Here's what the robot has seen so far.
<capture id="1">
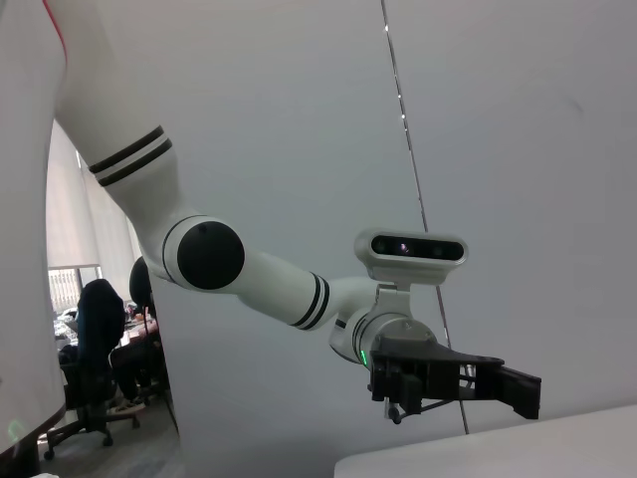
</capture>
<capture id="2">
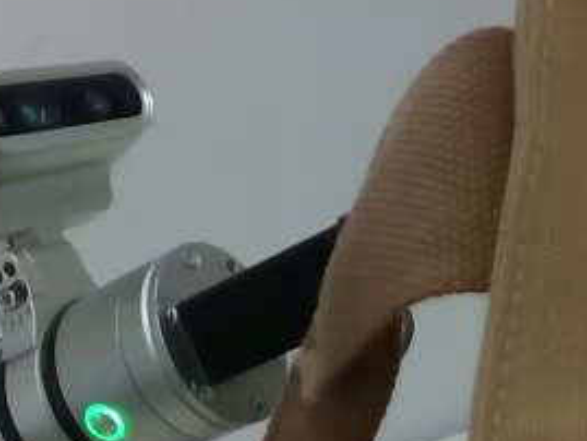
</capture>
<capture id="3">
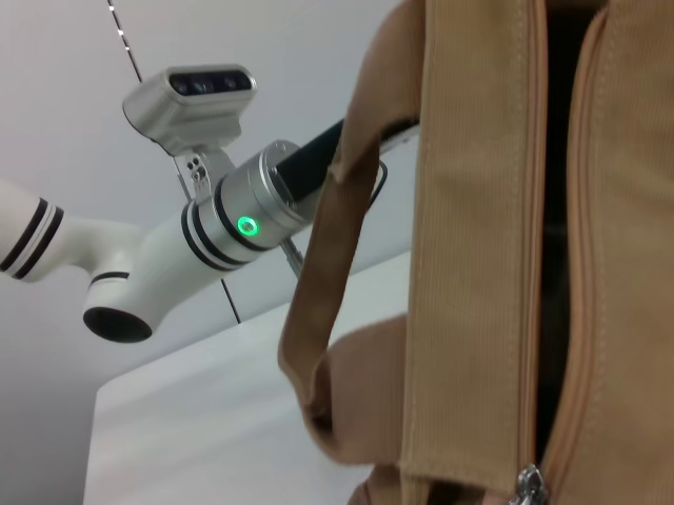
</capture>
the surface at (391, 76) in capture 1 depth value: 33.2 inches
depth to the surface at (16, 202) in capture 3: 17.0 inches
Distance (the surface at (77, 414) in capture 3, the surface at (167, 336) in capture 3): 5.7 inches
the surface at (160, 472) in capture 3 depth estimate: 22.9 inches
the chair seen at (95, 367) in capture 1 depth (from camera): 154.1 inches
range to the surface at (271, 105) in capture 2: 34.6 inches
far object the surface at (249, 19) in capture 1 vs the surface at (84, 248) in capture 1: the surface at (84, 248) in capture 1
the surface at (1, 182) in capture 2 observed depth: 14.5 inches
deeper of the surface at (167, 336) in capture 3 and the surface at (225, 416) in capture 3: the surface at (167, 336) in capture 3
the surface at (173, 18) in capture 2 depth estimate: 33.5 inches
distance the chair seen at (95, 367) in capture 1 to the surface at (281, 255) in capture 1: 136.6 inches
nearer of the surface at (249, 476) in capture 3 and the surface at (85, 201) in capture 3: the surface at (249, 476) in capture 3
